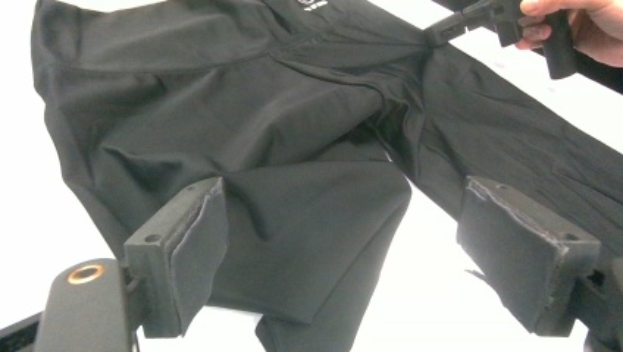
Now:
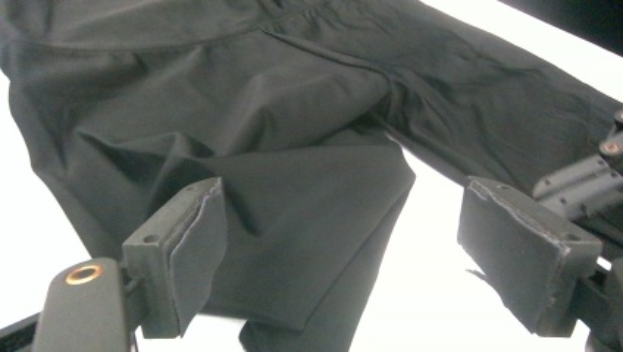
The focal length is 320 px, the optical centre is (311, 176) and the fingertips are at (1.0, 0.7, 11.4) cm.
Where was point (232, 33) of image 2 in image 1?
[244, 57]
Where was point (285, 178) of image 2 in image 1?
[292, 189]
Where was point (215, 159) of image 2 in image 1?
[228, 173]
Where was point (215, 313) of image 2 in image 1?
[231, 307]
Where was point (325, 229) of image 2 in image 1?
[328, 236]
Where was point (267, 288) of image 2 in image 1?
[277, 287]
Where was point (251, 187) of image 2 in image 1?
[262, 196]
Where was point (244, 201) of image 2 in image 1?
[255, 209]
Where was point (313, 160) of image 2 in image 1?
[317, 173]
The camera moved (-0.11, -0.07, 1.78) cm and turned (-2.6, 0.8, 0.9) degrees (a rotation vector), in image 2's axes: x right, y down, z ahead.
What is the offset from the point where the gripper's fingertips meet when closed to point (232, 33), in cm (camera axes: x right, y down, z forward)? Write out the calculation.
Match in image 1: (244, 57)
Lens distortion: small
With the camera's turn undone = (244, 57) rotated by (2.6, -0.8, -0.9) degrees = (236, 41)
Parallax in y = 41 - 33 = 8 px, too small to triangulate
Estimated depth ≈ 26.3 cm
Right of the camera = (x - centre x) × depth / focal length = (232 - 311) × 26.3 / 320 = -6.5 cm
Down from the camera = (y - centre y) × depth / focal length = (33 - 176) × 26.3 / 320 = -11.8 cm
From the fingertips = (right, down, depth) - fingertips = (-6.5, -11.8, 26.3) - (1.0, 0.7, 11.4) = (-7.5, -12.5, 14.9) cm
Between the fingers? no
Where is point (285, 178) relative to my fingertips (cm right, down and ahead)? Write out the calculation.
Match in image 1: (292, 189)
Lens distortion: small
With the camera's turn undone = (292, 189) rotated by (2.6, -0.8, -0.9) degrees = (288, 175)
Parallax in x = 288 - 285 = 3 px, too small to triangulate
Estimated depth ≈ 17.7 cm
Right of the camera = (x - centre x) × depth / focal length = (285 - 311) × 17.7 / 320 = -1.4 cm
Down from the camera = (y - centre y) × depth / focal length = (178 - 176) × 17.7 / 320 = 0.1 cm
From the fingertips = (right, down, depth) - fingertips = (-1.4, 0.1, 17.7) - (1.0, 0.7, 11.4) = (-2.4, -0.6, 6.3) cm
Between the fingers? no
